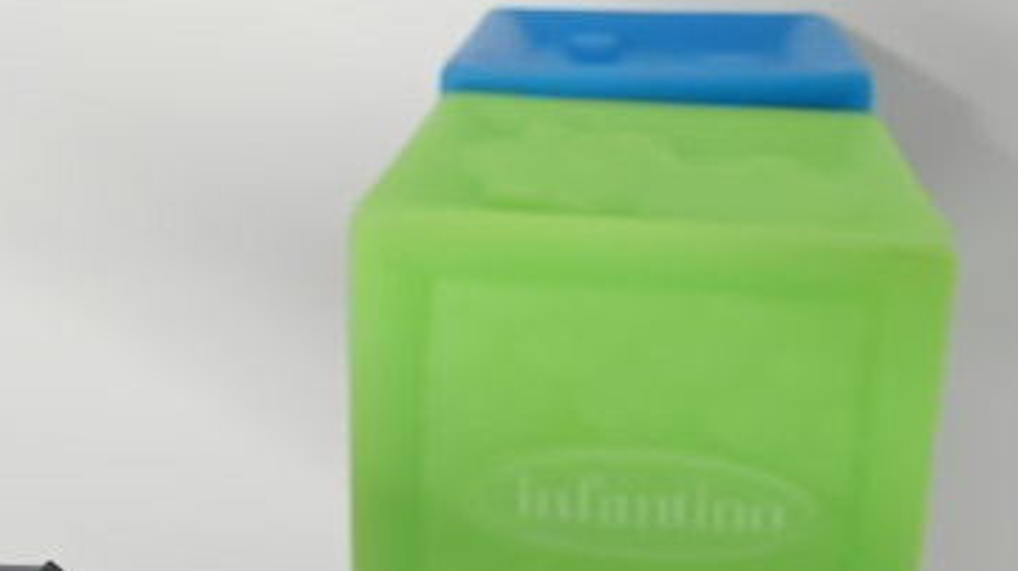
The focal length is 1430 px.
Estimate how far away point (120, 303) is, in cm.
24.0
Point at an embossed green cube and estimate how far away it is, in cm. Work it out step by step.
Location: (654, 326)
Edge pixels: (355, 411), (932, 438)
Size in pixels = sqrt((932 - 355)^2 + (438 - 411)^2) = 578 px
Actual size: about 5.2 cm
Distance = focal length * actual size / size in pixels = 1430 * 5.2 / 578 = 12.9 cm
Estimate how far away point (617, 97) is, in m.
0.176
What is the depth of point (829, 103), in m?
0.177
